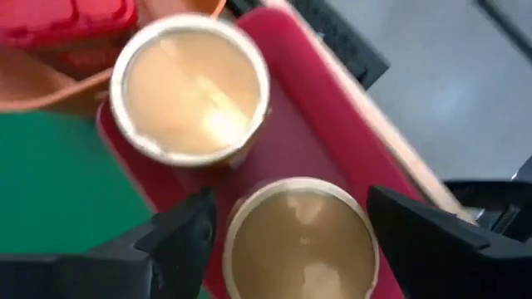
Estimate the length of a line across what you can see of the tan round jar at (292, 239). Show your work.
Actual size: about 5.3 cm
Endpoints: (226, 239), (376, 239)
Size in pixels = 376 - 226 = 150 px
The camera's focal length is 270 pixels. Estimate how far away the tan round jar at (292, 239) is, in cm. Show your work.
Distance = focal length * actual size / size in pixels = 270 * 5.3 / 150 = 9.5 cm
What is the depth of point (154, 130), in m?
0.096
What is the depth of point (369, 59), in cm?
61.2
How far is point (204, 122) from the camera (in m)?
0.099
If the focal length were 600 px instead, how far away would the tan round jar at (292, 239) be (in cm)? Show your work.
Distance = focal length * actual size / size in pixels = 600 * 5.3 / 150 = 21.2 cm
